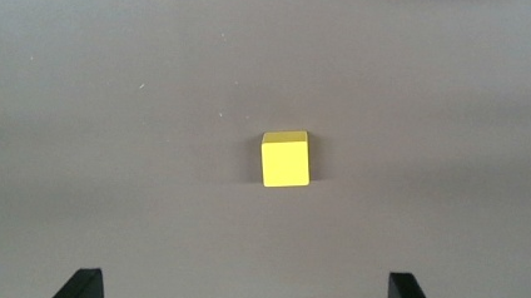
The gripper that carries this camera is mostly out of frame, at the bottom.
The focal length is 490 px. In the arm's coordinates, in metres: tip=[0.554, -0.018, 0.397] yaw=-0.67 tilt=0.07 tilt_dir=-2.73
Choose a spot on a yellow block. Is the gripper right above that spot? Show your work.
Yellow block: at (286, 162)
Spot straight below the gripper: (281, 98)
Gap right in the picture ≈ 0.006 m
Gap up in the picture ≈ -0.062 m
Picture right, in the arm's axes = (cos(yaw), sin(yaw)) = (cos(-0.67), sin(-0.67)) = (0.784, -0.621)
Picture up, in the arm's axes = (-sin(yaw), cos(yaw)) = (0.621, 0.784)
Move = gap right × picture right + gap up × picture up = 0.006 × (0.784, -0.621) + (-0.062) × (0.621, 0.784) = (-0.034, -0.052) m
Goal = tip + move = (0.554, -0.018) + (-0.034, -0.052) = (0.520, -0.070) m
Distance to move = √((-0.034)² + (-0.052)²) = 0.062 m
Lined up (within 0.02 m)? 0.062 ≥ 0.02, so no
